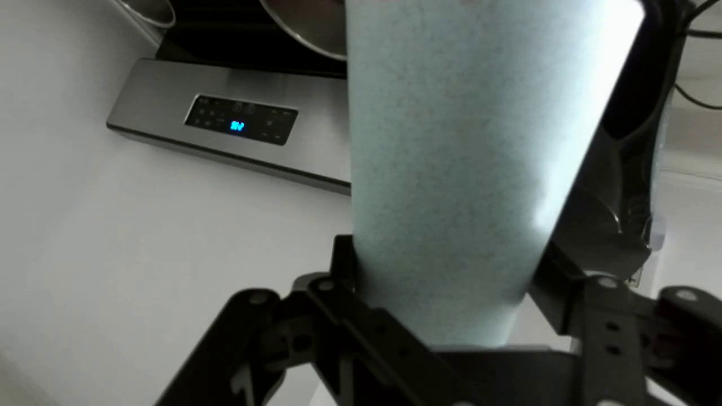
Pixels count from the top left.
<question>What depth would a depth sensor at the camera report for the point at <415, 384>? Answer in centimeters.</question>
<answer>7.5</answer>
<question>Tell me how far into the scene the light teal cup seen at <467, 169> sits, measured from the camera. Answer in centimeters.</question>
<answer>10.5</answer>
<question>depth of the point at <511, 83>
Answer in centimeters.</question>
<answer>9.2</answer>
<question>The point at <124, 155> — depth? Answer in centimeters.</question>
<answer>91.0</answer>
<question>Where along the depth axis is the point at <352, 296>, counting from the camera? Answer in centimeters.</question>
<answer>11.4</answer>
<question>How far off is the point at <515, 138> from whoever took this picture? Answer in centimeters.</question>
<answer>10.0</answer>
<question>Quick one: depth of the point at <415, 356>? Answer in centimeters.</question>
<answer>8.5</answer>
